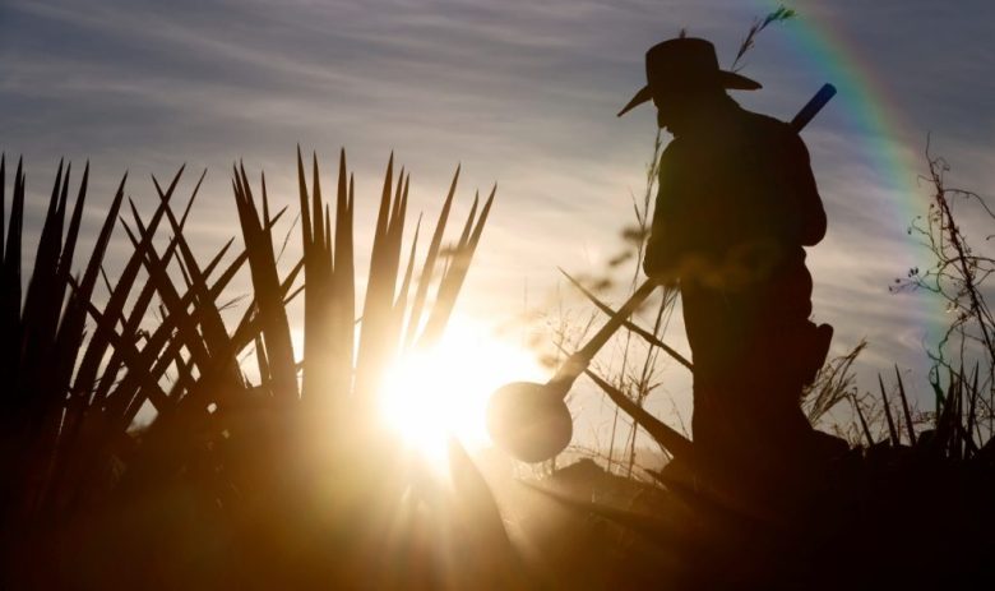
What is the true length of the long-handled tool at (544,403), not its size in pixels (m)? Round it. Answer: About 1.1 meters.
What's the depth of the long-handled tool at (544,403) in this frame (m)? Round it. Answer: About 4.1 meters.
